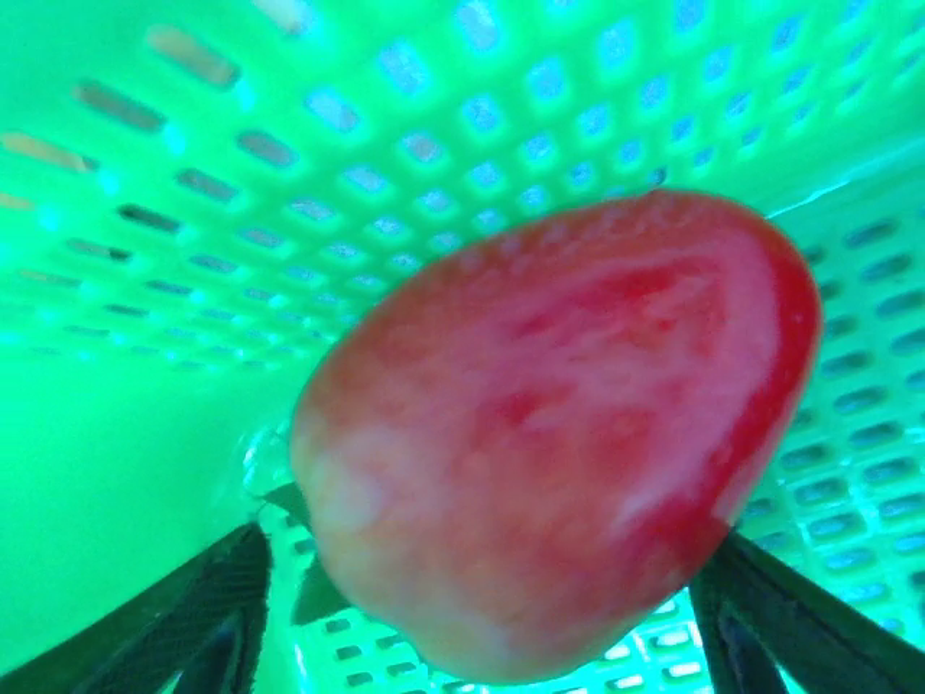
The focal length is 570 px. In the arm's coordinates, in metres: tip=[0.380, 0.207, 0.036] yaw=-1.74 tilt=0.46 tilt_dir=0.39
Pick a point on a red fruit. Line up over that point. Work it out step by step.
Red fruit: at (549, 434)
Spot straight below the gripper: (480, 554)
Error right in the picture ≈ 0.014 m
Error up in the picture ≈ 0.026 m
Picture right, in the arm's axes = (cos(yaw), sin(yaw)) = (cos(-1.74), sin(-1.74)) = (-0.168, -0.986)
Picture up, in the arm's axes = (-sin(yaw), cos(yaw)) = (0.986, -0.168)
Move = error right × picture right + error up × picture up = 0.014 × (-0.168, -0.986) + 0.026 × (0.986, -0.168) = (0.023, -0.018) m
Goal = tip + move = (0.380, 0.207) + (0.023, -0.018) = (0.403, 0.189) m
Distance to move = √(0.023² + (-0.018)²) = 0.029 m
Lined up to begin with (within 0.02 m)? 0.029 ≥ 0.02, so no
